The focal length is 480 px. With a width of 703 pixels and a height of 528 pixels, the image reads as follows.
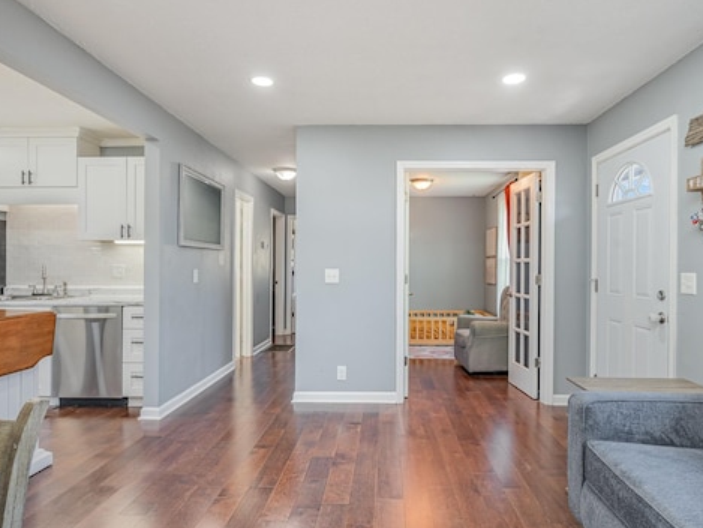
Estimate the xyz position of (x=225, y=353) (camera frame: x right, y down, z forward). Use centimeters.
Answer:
(-140, 100, 538)

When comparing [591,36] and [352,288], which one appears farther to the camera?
[352,288]

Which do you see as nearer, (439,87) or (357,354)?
(439,87)

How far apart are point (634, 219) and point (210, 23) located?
2950 millimetres

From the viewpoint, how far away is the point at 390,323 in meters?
4.15

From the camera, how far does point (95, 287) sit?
15.8ft

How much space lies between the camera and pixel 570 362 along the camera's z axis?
405 cm

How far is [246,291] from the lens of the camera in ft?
20.8

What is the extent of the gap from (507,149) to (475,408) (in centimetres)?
226

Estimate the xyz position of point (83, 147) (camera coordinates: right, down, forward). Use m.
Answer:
(-2.45, -1.06, 4.53)

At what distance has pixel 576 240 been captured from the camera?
408cm

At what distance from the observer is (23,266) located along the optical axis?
486 centimetres

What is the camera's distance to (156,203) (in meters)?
3.84

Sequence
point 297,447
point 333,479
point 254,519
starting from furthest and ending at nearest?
point 297,447 → point 333,479 → point 254,519

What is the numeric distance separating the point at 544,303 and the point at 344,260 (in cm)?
180

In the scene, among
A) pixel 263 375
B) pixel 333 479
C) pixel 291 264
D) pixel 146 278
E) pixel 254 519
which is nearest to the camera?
pixel 254 519

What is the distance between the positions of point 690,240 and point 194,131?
399 centimetres

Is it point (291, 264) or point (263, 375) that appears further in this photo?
point (291, 264)

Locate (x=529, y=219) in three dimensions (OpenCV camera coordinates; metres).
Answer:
(1.69, -0.41, 4.45)

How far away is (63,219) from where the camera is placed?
15.9 feet

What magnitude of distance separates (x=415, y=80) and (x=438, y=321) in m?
4.74

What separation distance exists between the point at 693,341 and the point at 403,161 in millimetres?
2539

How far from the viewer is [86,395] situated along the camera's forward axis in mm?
4153
